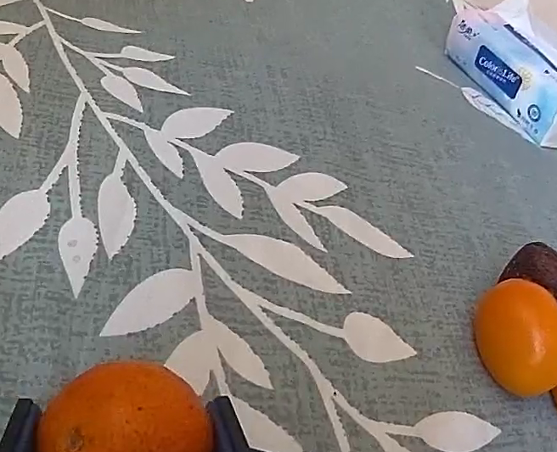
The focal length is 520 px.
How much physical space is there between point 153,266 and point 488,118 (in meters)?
0.284

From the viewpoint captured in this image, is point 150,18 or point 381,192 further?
point 150,18

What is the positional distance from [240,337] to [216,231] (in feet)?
0.137

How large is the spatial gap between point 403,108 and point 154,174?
0.173 metres

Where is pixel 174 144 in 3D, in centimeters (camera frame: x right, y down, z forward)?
(-4.0, -3.3, 20.4)

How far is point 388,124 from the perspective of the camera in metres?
0.279

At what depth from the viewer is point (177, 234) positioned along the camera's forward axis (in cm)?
17.2

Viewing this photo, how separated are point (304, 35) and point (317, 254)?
0.619ft

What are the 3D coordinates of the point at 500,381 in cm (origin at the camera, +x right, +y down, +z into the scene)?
(8.5, 5.3, 17.6)

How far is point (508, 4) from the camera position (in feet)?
1.345

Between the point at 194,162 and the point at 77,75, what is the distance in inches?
2.72

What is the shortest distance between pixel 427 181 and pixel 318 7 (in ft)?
0.617

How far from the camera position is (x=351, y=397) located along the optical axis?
0.155 meters

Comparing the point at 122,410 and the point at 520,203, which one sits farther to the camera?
the point at 520,203

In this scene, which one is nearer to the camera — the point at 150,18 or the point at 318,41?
the point at 150,18

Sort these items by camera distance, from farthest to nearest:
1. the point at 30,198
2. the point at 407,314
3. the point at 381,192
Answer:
the point at 381,192 → the point at 407,314 → the point at 30,198

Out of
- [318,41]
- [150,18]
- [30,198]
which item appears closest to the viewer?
[30,198]

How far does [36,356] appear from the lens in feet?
0.402

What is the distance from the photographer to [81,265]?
0.487ft

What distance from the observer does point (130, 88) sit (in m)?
0.218

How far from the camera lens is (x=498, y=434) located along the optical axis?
0.546ft

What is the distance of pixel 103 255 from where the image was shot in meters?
0.154

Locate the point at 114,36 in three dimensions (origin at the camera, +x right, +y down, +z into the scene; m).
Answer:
(-0.078, -0.098, 0.246)
